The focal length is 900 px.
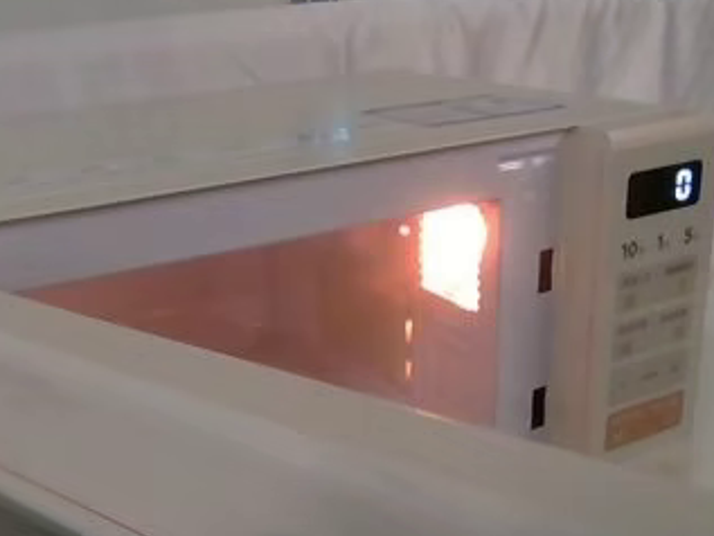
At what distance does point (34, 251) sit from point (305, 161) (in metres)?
0.127

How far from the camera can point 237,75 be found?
0.698 metres

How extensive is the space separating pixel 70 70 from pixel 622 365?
1.387 feet

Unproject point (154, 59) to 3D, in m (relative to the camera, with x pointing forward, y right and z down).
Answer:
(0.662, -0.154, -0.159)

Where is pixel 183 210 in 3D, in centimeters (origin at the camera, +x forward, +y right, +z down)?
(34.0, -6.7, -2.2)

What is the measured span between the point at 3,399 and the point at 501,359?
31.0cm

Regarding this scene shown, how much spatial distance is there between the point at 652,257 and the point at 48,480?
35.6 cm

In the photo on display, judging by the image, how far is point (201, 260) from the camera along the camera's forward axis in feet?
1.250

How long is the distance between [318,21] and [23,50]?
0.788ft

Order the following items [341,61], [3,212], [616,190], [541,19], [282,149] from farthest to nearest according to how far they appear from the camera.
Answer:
1. [541,19]
2. [341,61]
3. [616,190]
4. [282,149]
5. [3,212]

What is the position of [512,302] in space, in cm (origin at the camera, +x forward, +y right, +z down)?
(46.6, 7.7, 1.7)

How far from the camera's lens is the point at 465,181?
429mm

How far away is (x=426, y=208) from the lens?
42.0 cm

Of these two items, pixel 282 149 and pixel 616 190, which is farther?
pixel 616 190

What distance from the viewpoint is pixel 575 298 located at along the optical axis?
469 millimetres

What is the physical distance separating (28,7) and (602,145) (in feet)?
2.080

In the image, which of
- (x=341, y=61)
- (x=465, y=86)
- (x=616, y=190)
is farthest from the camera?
(x=341, y=61)

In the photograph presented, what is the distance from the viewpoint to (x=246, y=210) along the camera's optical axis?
35.8 centimetres

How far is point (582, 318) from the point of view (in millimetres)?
469

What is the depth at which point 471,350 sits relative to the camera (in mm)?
474

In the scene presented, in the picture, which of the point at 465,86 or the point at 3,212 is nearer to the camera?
the point at 3,212

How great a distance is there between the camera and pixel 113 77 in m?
0.649

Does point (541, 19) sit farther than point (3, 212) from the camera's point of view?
Yes
